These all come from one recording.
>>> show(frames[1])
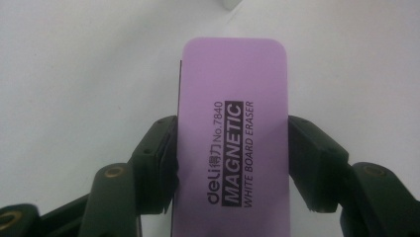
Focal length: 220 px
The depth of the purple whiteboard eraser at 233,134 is 8.2 centimetres.
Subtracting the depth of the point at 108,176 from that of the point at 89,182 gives 7.4 centimetres.
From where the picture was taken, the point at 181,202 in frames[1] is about 7.9 centimetres away.
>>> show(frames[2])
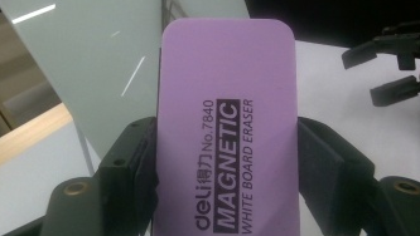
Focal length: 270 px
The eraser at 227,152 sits 8.2 centimetres from the camera.
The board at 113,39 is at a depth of 19.7 centimetres.
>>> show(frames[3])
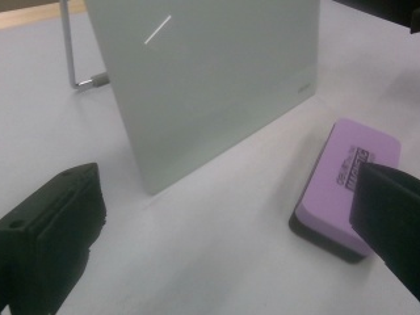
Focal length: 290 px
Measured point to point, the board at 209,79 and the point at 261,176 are 8.4 centimetres apart.
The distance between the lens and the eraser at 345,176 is 19.6 centimetres.
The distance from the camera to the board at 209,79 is 19.9 centimetres.
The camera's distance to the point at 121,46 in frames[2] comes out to 20.1 centimetres.
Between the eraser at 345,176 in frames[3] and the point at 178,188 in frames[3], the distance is 11.6 centimetres.
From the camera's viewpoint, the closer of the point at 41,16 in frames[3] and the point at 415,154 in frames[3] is the point at 415,154 in frames[3].
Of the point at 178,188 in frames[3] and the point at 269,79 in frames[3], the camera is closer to the point at 178,188 in frames[3].
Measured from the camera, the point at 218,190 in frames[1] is 7.9 centimetres away.
